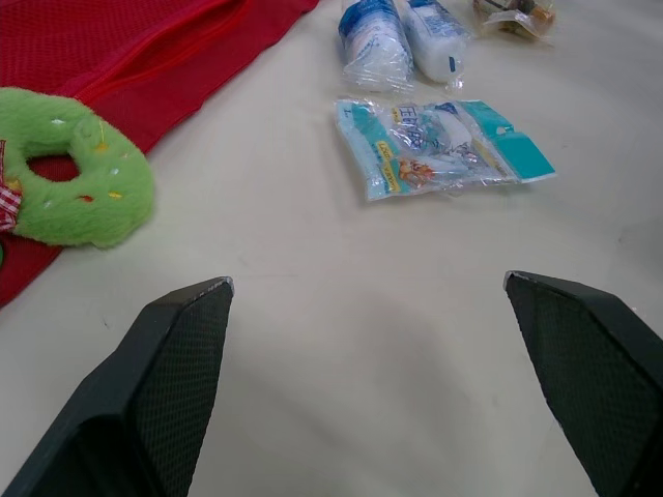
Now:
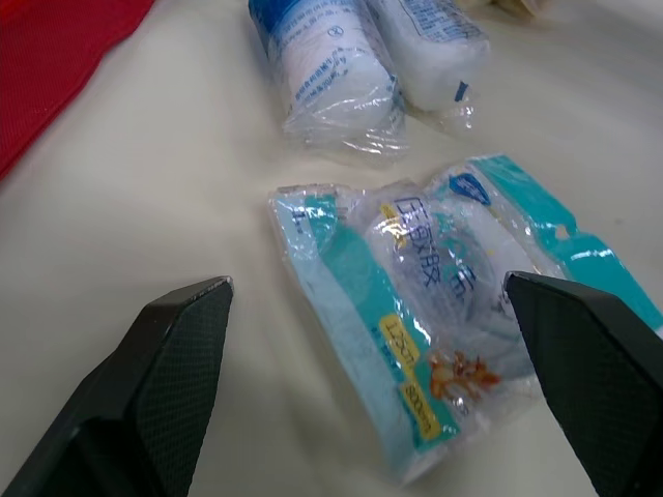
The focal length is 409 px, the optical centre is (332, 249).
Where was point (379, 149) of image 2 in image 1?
[397, 89]
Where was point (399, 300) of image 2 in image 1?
[389, 139]
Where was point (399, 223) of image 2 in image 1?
[399, 115]
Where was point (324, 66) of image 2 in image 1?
[368, 44]
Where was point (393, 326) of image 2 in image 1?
[382, 144]
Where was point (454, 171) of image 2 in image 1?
[442, 102]
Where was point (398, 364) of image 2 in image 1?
[381, 157]
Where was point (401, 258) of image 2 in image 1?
[394, 125]
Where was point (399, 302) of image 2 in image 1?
[388, 139]
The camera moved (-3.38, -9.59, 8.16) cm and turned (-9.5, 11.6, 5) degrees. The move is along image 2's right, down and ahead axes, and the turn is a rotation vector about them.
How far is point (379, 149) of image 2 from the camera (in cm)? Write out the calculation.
Same point in image 1: (397, 89)
Lens distortion: small
With the camera's turn undone = (397, 89) rotated by (9.5, -11.6, -5) degrees = (297, 4)
Shift in y = 4 - 149 = -145 px
Pixels from centre = 4 - 249 = -245 px
Depth = (focal length × move down - pixels from centre × move ahead) / shift = (409 × (-9.59) - (-245) × 8.16) / (-145) = (-3922.31 - (-1999.2)) / (-145) = -1923.11 / (-145) = 13.3 cm
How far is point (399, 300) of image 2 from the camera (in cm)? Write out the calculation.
Same point in image 1: (389, 139)
Lens distortion: small
With the camera's turn undone = (389, 139) rotated by (9.5, -11.6, -5) degrees = (293, 62)
Shift in y = 62 - 300 = -238 px
Pixels from centre = 62 - 249 = -187 px
Depth = (focal length × move down - pixels from centre × move ahead) / shift = (409 × (-9.59) - (-187) × 8.16) / (-238) = (-3922.31 - (-1525.92)) / (-238) = -2396.39 / (-238) = 10.1 cm
